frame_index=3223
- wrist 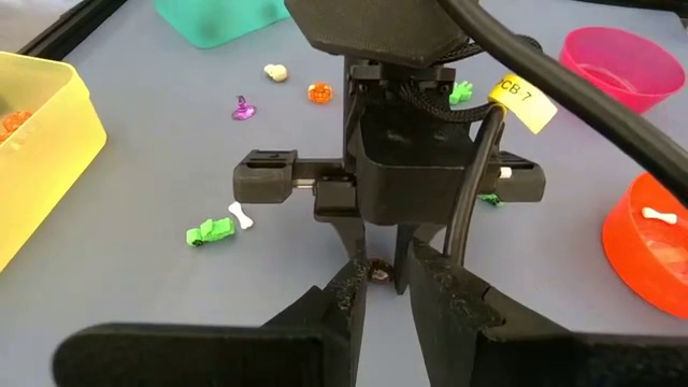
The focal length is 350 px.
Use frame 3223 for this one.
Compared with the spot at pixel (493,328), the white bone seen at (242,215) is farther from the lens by 22 cm.
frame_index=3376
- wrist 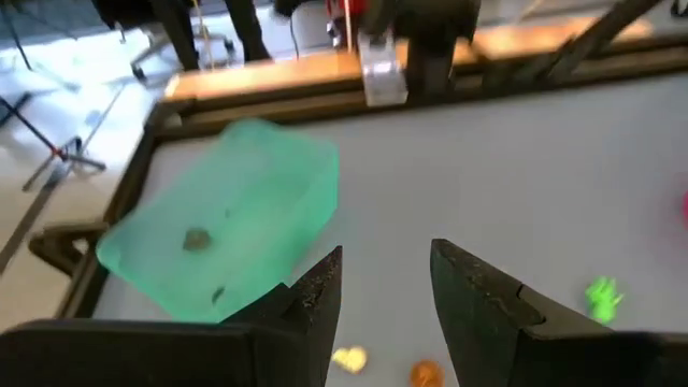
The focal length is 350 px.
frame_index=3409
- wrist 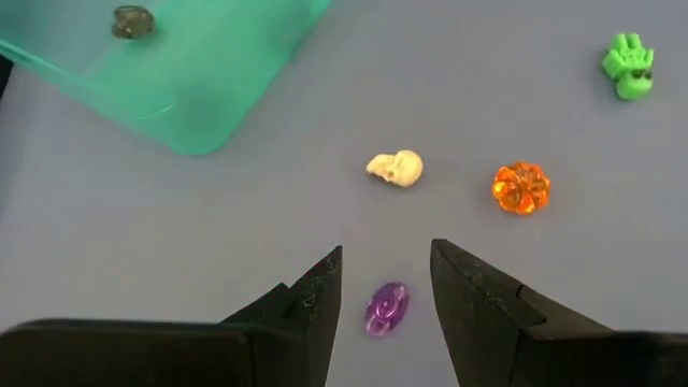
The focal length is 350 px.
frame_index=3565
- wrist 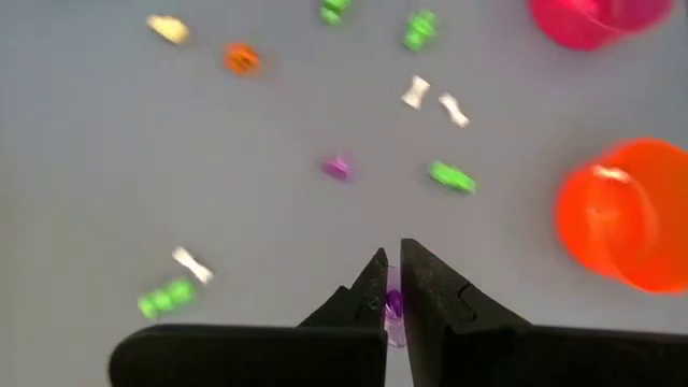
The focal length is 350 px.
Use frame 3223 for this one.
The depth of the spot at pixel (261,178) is 19 cm.
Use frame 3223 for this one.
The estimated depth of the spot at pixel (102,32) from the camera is 40 cm.
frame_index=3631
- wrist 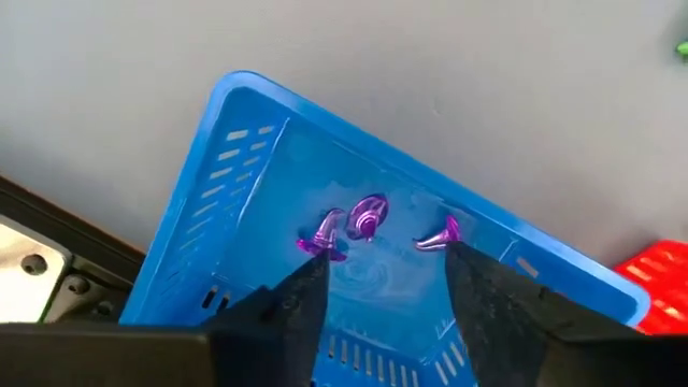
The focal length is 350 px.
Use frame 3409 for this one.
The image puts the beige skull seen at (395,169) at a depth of 16 cm.
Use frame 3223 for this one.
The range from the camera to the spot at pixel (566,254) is 28 cm.
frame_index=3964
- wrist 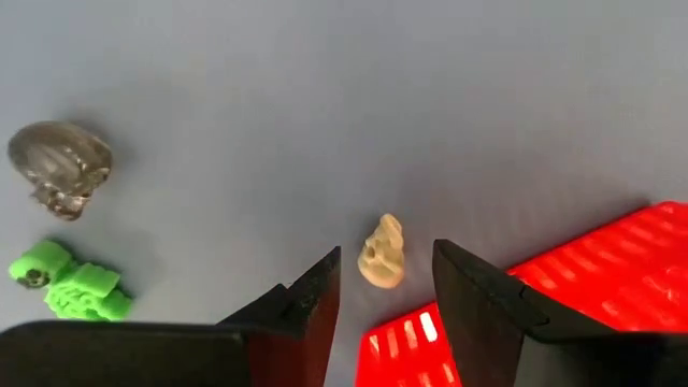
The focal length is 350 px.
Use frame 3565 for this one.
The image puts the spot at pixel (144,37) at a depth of 26 cm.
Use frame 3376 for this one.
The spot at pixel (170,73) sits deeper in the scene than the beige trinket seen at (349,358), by 219 cm.
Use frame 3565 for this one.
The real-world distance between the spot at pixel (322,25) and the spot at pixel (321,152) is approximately 11 cm.
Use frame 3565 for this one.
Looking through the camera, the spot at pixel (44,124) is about 24 cm away.
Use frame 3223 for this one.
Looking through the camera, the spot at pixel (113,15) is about 42 cm away.
